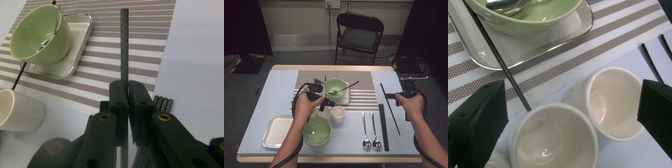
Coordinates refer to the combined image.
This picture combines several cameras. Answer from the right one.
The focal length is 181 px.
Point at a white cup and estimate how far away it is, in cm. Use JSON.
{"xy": [554, 145], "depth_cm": 18.5}
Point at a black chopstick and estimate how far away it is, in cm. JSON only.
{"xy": [497, 57], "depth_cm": 17.2}
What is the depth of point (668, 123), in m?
0.08
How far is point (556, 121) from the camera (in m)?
0.18
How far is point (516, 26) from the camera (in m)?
0.15
